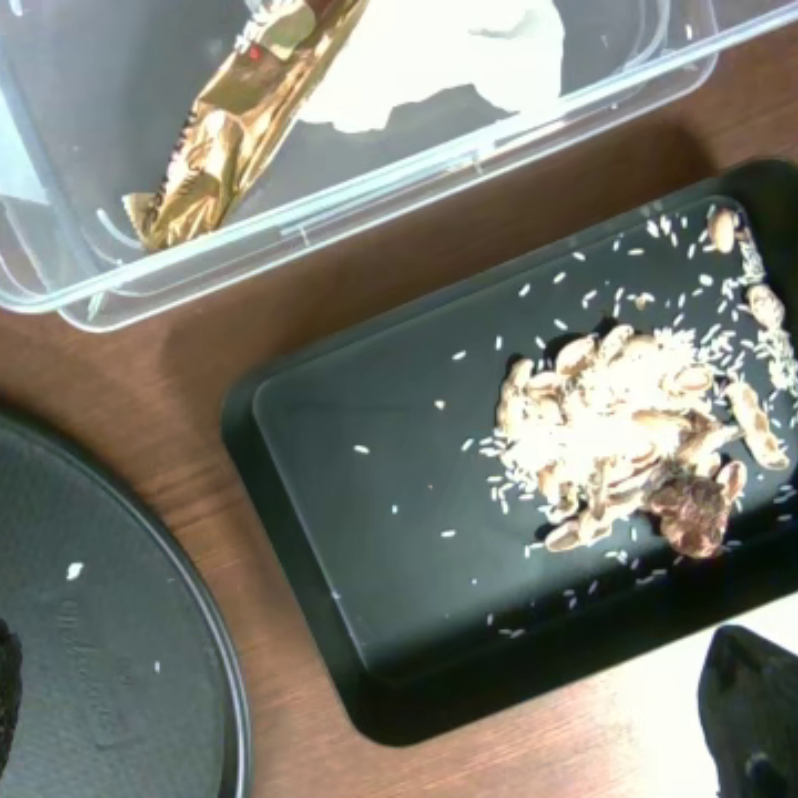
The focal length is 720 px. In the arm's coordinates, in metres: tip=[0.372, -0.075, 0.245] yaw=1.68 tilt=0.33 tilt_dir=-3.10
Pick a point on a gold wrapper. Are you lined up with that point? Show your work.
Gold wrapper: pixel (251, 100)
Going straight down, the gripper lands at: (346, 416)
Offset right in the picture ≈ -0.038 m
Offset up in the picture ≈ 0.132 m
Picture right, in the arm's axes = (cos(yaw), sin(yaw)) = (cos(1.68), sin(1.68)) = (-0.109, 0.994)
Picture up, in the arm's axes = (-sin(yaw), cos(yaw)) = (-0.994, -0.109)
Move = offset right × picture right + offset up × picture up = -0.038 × (-0.109, 0.994) + 0.132 × (-0.994, -0.109) = (-0.127, -0.052) m
Target = tip + move = (0.372, -0.075) + (-0.127, -0.052) = (0.245, -0.127) m
Distance to move = √((-0.127)² + (-0.052)²) = 0.137 m
Lined up (within 0.02 m)? 0.137 ≥ 0.02, so no
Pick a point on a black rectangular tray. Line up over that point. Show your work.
Black rectangular tray: pixel (417, 597)
Going straight down, the gripper lands at: (346, 416)
Offset right in the picture ≈ 0.035 m
Offset up in the picture ≈ -0.090 m
Picture right, in the arm's axes = (cos(yaw), sin(yaw)) = (cos(1.68), sin(1.68)) = (-0.109, 0.994)
Picture up, in the arm's axes = (-sin(yaw), cos(yaw)) = (-0.994, -0.109)
Move = offset right × picture right + offset up × picture up = 0.035 × (-0.109, 0.994) + (-0.090) × (-0.994, -0.109) = (0.086, 0.045) m
Target = tip + move = (0.372, -0.075) + (0.086, 0.045) = (0.458, -0.030) m
Distance to move = √(0.086² + 0.045²) = 0.097 m
Already lined up (within 0.02 m)? 0.097 ≥ 0.02, so no
